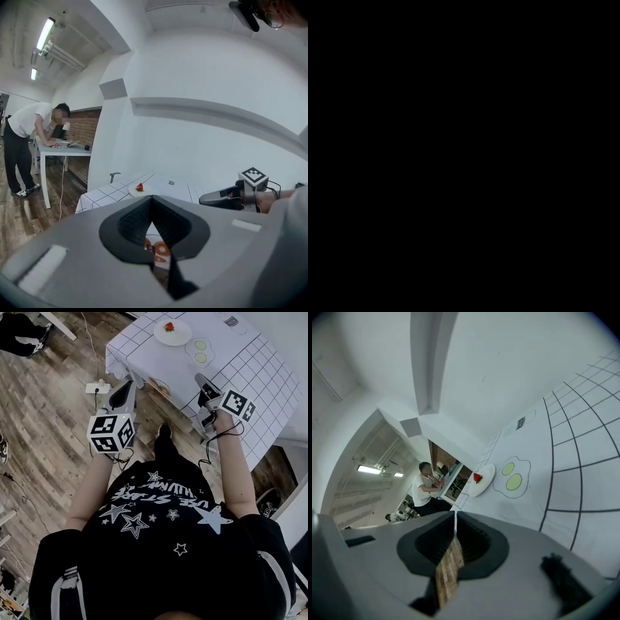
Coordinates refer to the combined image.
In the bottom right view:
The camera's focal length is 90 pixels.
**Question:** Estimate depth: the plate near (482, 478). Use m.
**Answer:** Approximately 0.361 m.

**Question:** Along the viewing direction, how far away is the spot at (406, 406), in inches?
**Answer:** Approximately 30.4 in.

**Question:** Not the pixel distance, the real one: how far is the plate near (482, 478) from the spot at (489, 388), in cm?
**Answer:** Approximately 53.8 cm.

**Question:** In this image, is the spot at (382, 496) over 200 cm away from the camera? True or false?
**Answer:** True.

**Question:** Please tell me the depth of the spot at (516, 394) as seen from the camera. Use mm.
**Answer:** Approximately 409 mm.

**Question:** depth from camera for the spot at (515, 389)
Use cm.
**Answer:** Approximately 38.4 cm.

